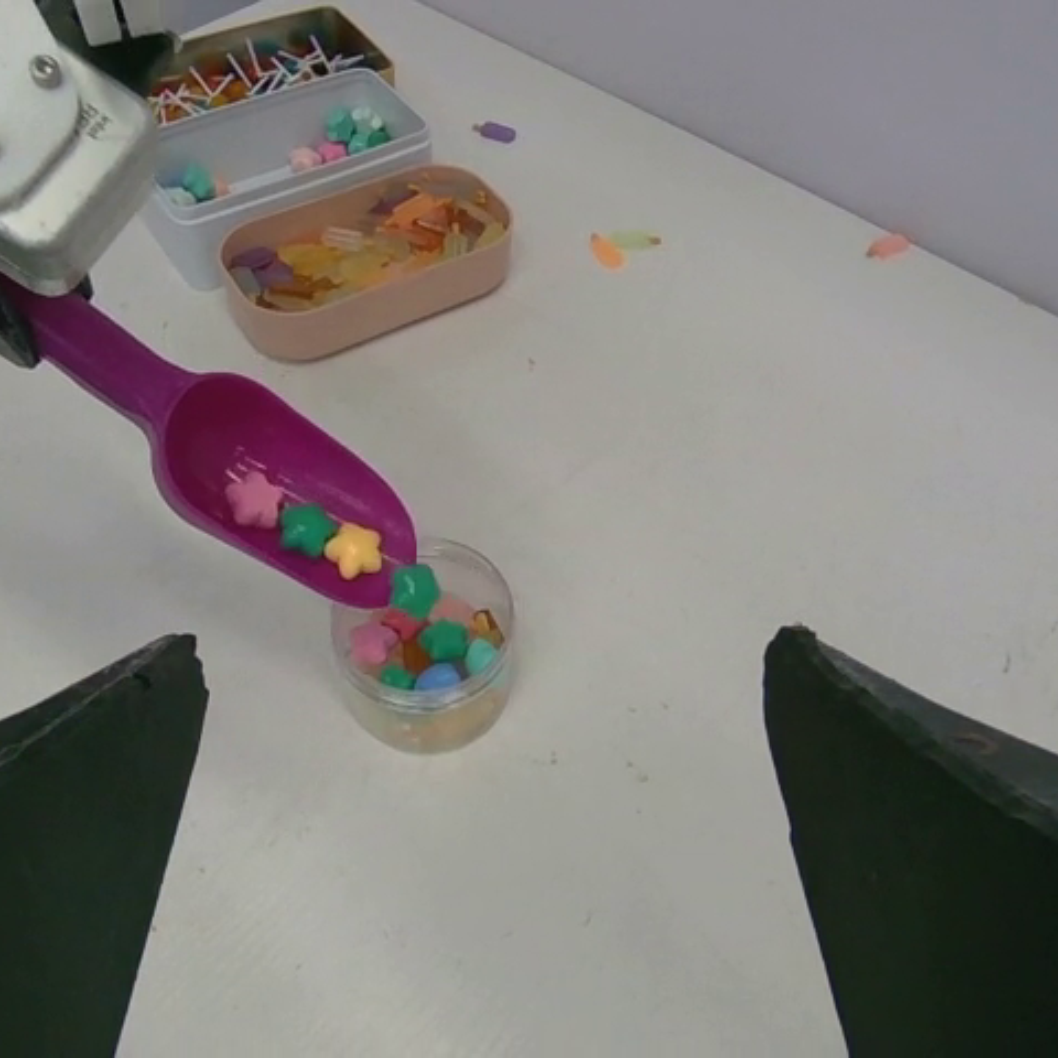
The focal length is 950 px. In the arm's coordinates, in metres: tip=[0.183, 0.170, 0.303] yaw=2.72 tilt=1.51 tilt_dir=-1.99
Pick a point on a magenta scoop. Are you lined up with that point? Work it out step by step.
Magenta scoop: pixel (217, 419)
Where the gripper would land, going straight down: (460, 1001)
Offset right in the image ≈ -0.097 m
Offset up in the image ≈ 0.174 m
Image right, in the arm's axes = (cos(yaw), sin(yaw)) = (cos(2.72), sin(2.72)) = (-0.912, 0.409)
Image up, in the arm's axes = (-sin(yaw), cos(yaw)) = (-0.409, -0.912)
Move = offset right × image right + offset up × image up = -0.097 × (-0.912, 0.409) + 0.174 × (-0.409, -0.912) = (0.017, -0.198) m
Goal = tip + move = (0.183, 0.170) + (0.017, -0.198) = (0.200, -0.028) m
Distance to move = √(0.017² + (-0.198)²) = 0.199 m
Lined up (within 0.02 m)? 0.199 ≥ 0.02, so no
